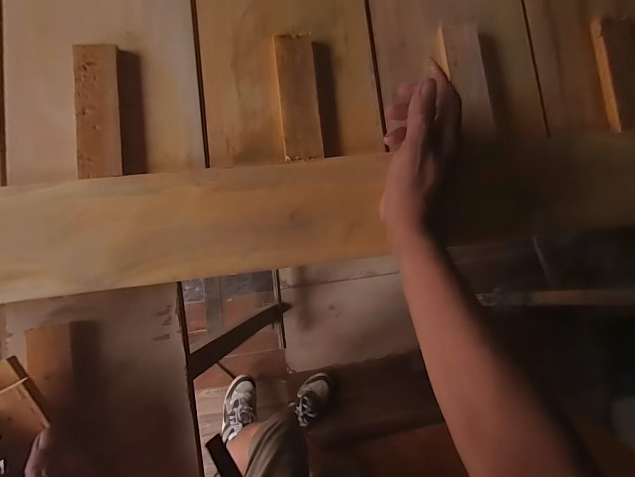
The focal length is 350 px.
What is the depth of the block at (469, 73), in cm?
42.5
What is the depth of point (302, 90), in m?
0.40
